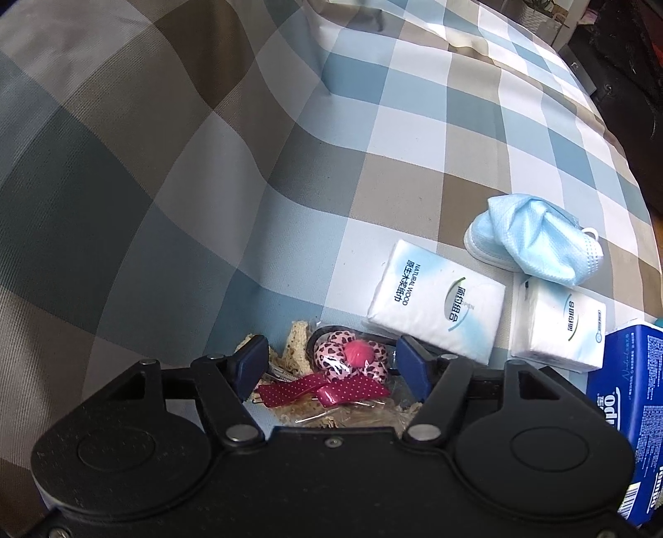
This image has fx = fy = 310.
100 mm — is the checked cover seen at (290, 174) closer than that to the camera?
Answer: No
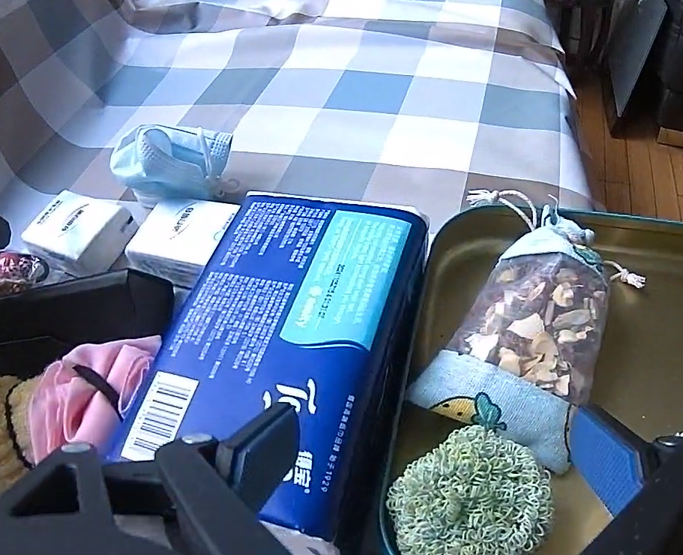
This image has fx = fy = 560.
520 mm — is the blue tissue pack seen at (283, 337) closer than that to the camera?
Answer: Yes
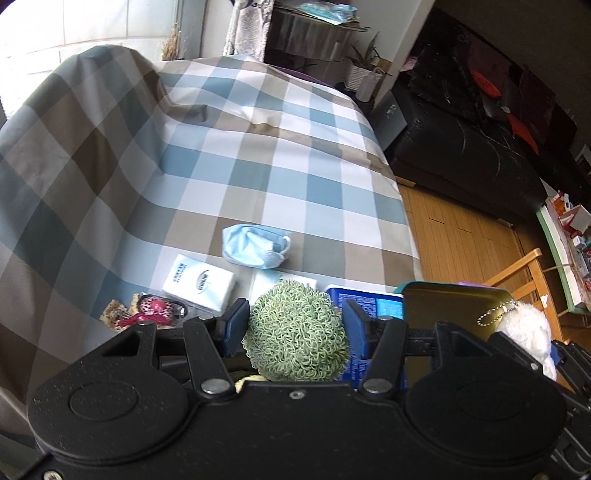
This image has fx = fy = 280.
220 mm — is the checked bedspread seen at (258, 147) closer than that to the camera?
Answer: No
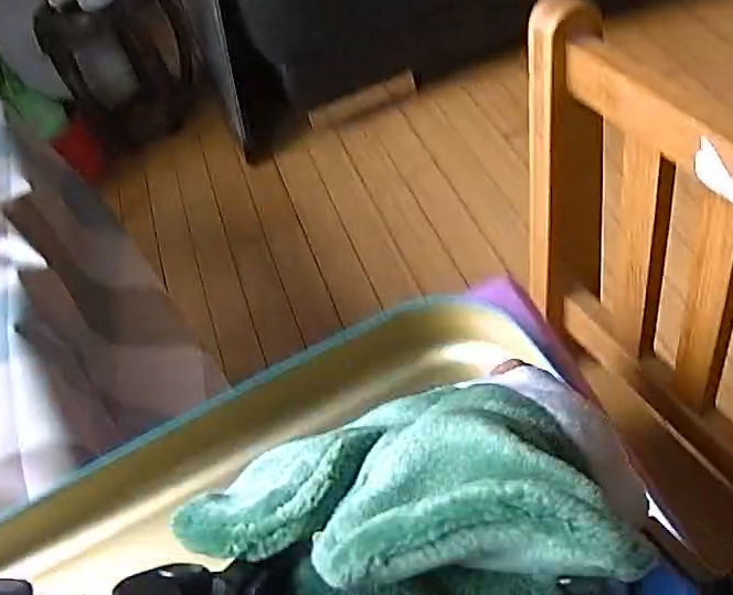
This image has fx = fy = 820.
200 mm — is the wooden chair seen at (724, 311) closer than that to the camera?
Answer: No
